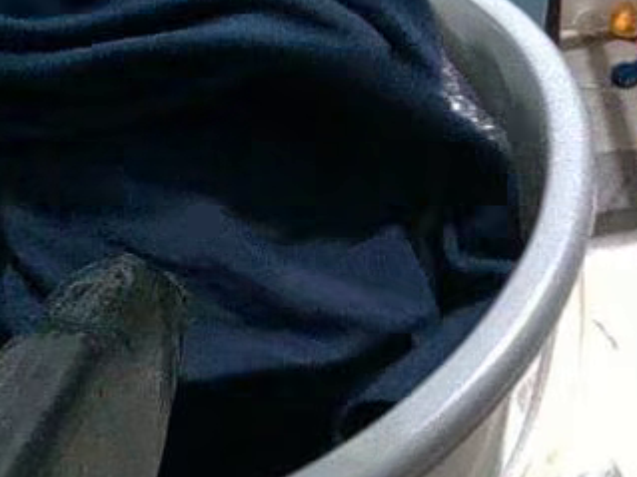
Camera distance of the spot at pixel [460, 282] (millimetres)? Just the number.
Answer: 239
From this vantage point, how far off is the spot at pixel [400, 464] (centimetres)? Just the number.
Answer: 19.3
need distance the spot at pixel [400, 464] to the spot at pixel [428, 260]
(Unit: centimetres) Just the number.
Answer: 7.1
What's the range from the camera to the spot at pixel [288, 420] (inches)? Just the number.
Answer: 8.5
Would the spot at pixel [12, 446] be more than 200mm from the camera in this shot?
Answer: nope
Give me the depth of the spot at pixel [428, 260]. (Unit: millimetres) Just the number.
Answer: 243
